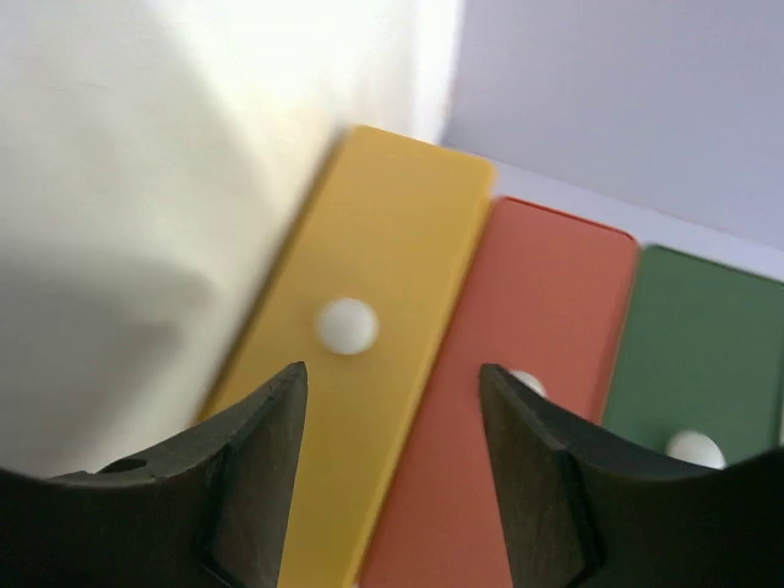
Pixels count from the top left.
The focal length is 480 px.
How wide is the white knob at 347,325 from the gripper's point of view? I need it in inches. 0.9
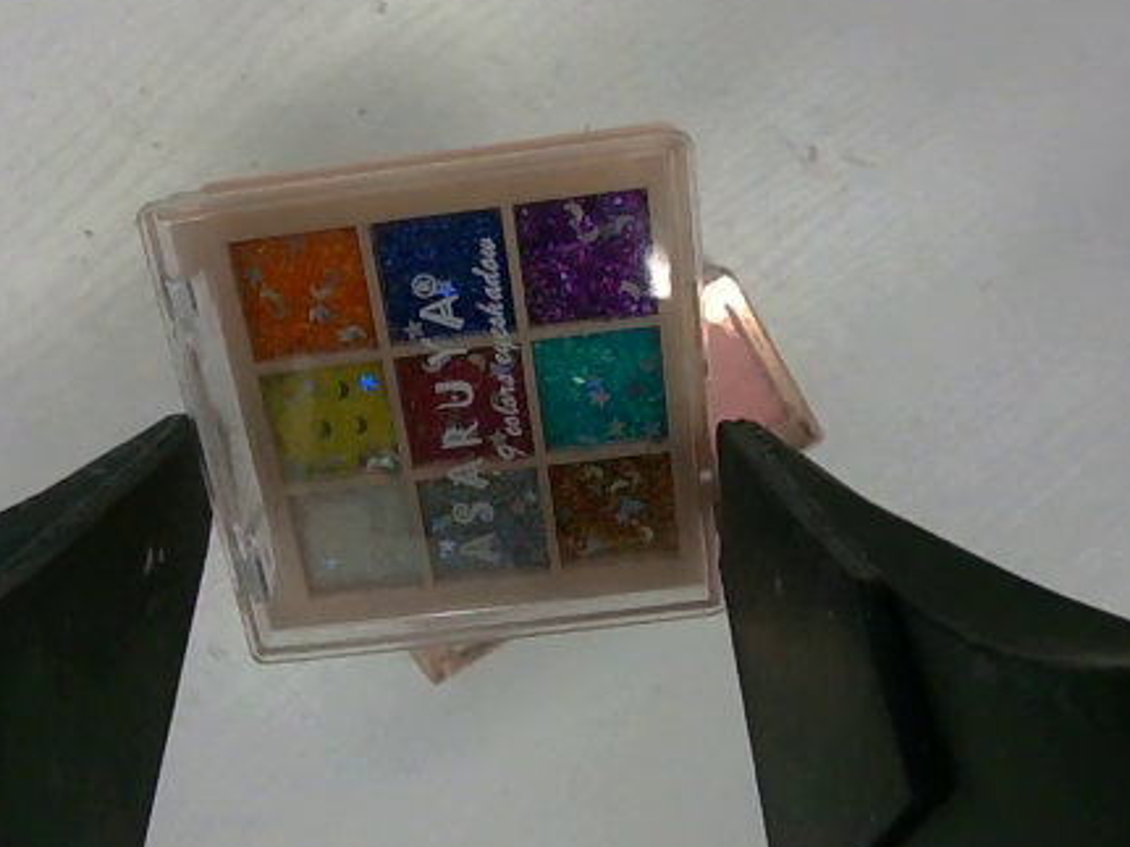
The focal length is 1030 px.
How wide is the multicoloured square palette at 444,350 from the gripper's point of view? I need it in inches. 2.7
